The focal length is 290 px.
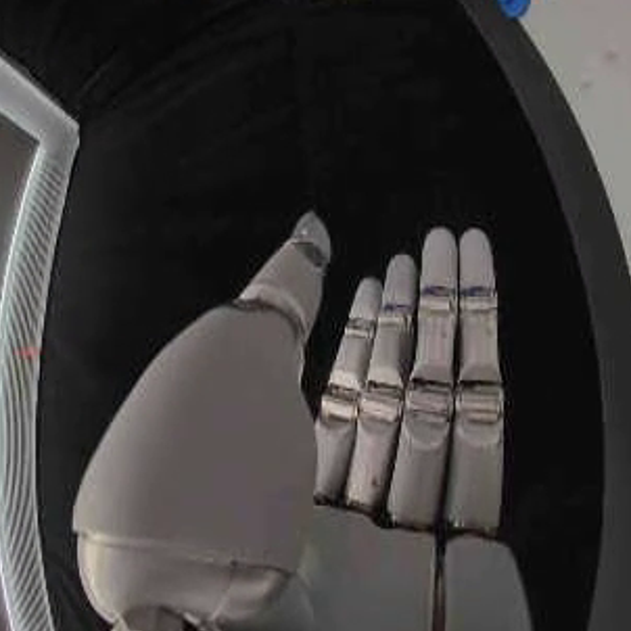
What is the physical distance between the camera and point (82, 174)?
1.013 m

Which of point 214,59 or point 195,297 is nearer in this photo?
point 195,297

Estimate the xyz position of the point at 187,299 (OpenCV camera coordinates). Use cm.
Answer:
(-34.7, -3.7, 72.3)

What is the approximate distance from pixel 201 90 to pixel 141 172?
0.336 m

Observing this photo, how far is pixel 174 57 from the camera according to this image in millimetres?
1001

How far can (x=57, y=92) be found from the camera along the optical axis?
87.5 cm

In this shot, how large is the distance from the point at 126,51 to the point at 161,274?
1.024 meters

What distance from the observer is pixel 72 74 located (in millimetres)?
865

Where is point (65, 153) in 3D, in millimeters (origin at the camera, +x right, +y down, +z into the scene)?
(-1197, -672, 976)

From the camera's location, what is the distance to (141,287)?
0.772 meters

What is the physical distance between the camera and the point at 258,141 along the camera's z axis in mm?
769

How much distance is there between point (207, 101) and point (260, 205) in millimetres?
476

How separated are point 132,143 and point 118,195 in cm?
20.9

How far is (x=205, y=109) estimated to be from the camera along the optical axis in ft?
2.846

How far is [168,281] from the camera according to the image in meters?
0.751

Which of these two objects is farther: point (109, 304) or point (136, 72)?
point (136, 72)

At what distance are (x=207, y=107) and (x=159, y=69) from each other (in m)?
0.485

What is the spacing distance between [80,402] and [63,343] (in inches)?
9.26

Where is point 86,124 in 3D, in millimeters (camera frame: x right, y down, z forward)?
(-1212, -872, 1108)

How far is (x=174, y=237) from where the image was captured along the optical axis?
781 mm

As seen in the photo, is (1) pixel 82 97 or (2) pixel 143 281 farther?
(1) pixel 82 97
